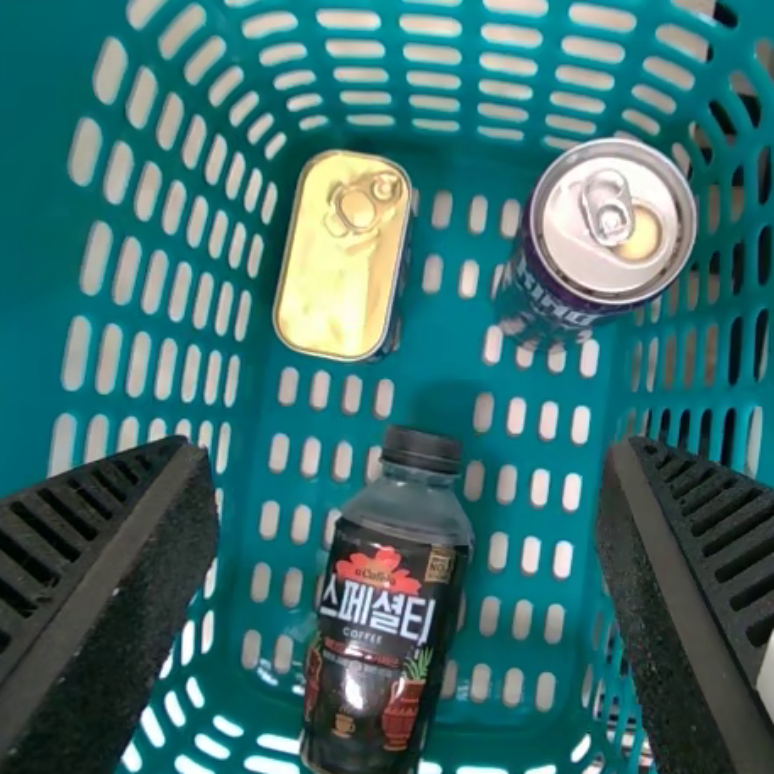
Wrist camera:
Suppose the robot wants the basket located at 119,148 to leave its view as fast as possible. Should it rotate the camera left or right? right
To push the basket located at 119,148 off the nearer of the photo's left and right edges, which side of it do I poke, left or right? right
